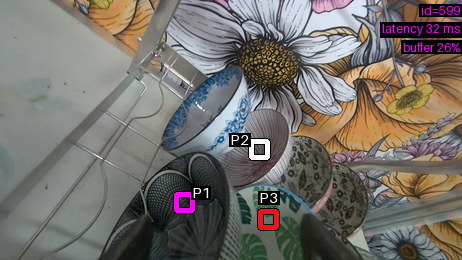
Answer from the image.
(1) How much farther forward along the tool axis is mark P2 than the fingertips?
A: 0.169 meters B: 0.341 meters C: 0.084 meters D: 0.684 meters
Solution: A
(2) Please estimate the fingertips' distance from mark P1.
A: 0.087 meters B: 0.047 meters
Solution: A
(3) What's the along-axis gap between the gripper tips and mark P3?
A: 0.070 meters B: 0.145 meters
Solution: A
